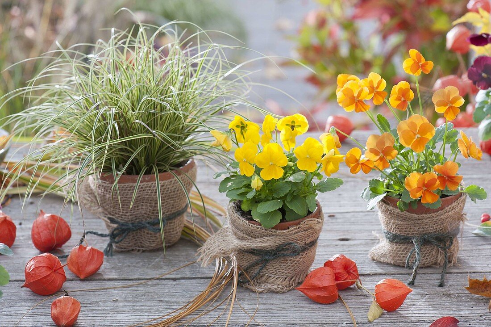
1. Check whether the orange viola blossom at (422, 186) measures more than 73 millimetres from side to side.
no
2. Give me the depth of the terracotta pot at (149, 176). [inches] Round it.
That's 43 inches.
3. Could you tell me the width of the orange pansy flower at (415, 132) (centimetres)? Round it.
It measures about 4 centimetres.
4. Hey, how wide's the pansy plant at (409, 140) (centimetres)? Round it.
I'd estimate 16 centimetres.
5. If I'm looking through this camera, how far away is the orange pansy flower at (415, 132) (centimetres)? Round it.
Roughly 97 centimetres from the viewpoint.
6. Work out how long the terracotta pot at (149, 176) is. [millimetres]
Roughly 129 millimetres.
